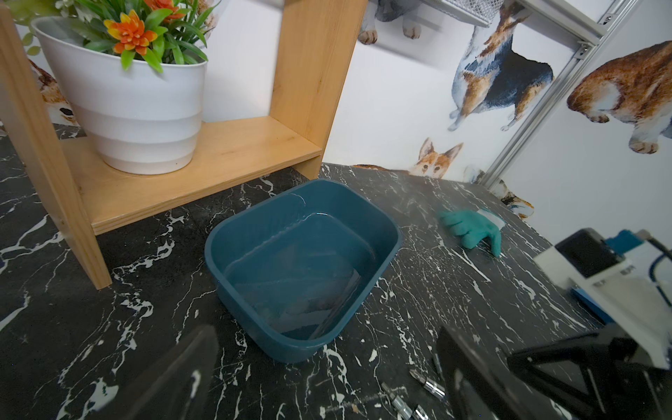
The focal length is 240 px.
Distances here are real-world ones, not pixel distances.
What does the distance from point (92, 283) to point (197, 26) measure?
0.887 feet

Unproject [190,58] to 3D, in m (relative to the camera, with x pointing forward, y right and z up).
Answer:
(0.231, -0.136, 0.135)

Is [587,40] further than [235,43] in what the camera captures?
Yes

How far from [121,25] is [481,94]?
72.3cm

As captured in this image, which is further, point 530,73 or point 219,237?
point 530,73

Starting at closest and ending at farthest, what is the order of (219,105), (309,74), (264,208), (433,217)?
1. (264,208)
2. (309,74)
3. (219,105)
4. (433,217)

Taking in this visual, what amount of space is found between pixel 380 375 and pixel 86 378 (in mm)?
258

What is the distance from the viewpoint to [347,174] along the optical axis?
0.565 metres

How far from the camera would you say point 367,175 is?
1.937 feet

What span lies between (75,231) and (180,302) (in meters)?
0.107

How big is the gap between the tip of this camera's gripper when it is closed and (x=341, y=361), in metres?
0.187

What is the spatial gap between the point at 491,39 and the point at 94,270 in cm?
78.7

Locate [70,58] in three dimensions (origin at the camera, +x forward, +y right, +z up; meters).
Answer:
(0.177, -0.195, 0.104)

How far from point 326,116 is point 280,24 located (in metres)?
0.177

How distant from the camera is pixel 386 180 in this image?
60.2 centimetres

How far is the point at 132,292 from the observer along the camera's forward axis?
0.786 ft

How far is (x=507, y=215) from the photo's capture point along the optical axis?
668 mm

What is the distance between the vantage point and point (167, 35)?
0.210 meters

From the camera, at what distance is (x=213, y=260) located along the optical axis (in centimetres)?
23.5

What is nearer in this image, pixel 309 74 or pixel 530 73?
pixel 309 74

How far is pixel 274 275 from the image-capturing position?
30.1 centimetres

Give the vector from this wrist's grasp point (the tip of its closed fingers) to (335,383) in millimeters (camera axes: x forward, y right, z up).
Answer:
(137, 6, -116)

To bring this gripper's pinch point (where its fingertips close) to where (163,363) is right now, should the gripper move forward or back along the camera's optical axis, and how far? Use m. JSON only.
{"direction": "back", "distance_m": 0.020}

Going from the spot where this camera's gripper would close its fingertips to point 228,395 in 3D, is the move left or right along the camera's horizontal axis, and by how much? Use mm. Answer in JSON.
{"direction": "left", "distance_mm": 86}

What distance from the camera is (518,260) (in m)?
0.502

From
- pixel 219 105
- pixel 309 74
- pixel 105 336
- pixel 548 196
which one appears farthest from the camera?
pixel 548 196

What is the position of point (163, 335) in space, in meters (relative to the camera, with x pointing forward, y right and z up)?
(0.221, -0.155, -0.115)
